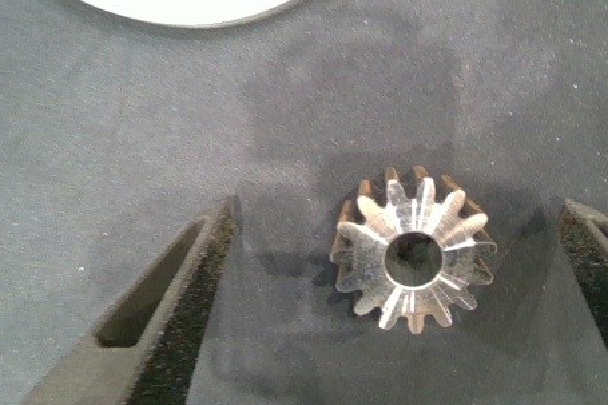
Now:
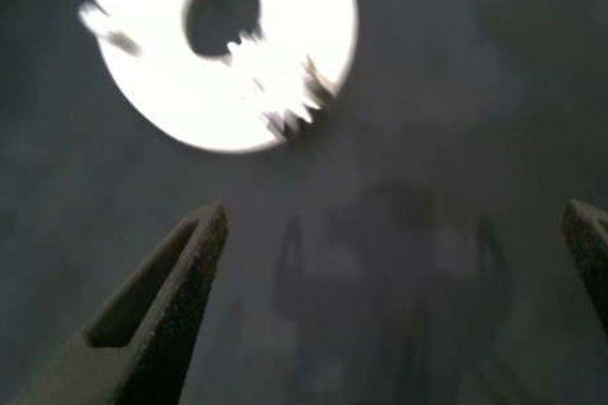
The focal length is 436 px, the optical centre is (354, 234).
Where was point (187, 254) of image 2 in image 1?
on the gripper
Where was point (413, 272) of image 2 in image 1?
hidden
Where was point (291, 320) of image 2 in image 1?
[206, 341]
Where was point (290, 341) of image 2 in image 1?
[199, 371]
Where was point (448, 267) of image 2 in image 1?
[482, 313]
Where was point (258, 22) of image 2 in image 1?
out of view
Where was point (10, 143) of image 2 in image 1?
out of view
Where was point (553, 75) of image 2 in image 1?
out of view
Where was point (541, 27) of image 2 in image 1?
out of view
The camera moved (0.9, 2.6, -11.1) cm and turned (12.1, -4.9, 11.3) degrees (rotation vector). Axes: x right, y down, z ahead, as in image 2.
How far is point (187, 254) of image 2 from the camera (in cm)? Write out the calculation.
In image 1: it moves with the camera, so can't triangulate
Depth ≈ 10.1 cm
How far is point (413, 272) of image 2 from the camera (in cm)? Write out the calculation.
In image 1: hidden, so can't triangulate
Depth ≈ 24.5 cm
